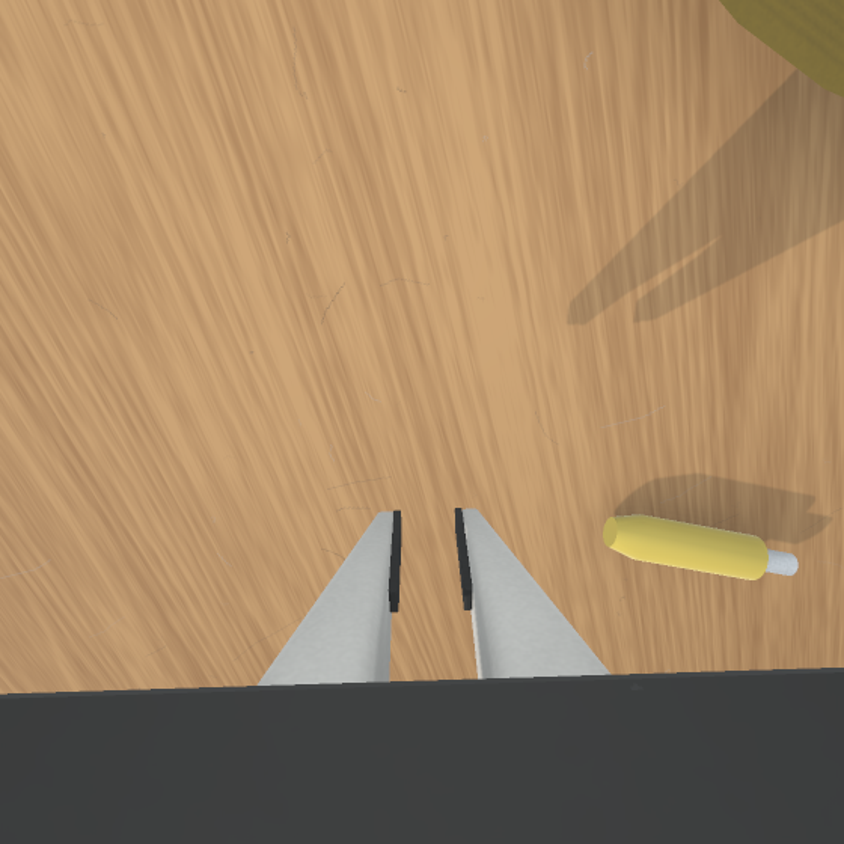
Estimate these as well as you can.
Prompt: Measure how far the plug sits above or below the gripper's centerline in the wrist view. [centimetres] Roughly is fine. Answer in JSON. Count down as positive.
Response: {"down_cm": 2}

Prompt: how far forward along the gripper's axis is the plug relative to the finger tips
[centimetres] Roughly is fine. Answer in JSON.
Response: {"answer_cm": 2}

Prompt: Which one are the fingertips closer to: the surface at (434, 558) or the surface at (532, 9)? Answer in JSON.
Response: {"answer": "surface at (434, 558)"}

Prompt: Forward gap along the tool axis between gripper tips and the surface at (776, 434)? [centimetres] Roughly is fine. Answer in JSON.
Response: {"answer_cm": 3}

